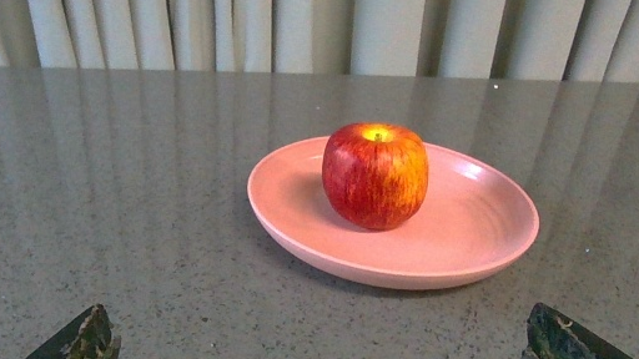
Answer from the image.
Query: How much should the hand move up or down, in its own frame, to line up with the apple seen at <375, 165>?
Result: Down by 0.063 m
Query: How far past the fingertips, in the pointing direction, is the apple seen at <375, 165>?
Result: Approximately 0.203 m
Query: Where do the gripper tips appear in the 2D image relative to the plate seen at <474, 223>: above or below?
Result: Below
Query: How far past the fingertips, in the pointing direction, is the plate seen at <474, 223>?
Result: Approximately 0.216 m
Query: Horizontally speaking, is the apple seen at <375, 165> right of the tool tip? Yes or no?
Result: Yes
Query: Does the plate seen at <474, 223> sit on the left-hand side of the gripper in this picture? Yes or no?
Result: No
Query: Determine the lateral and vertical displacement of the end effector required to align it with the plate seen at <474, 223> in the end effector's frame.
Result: Right by 0.137 m and down by 0.114 m
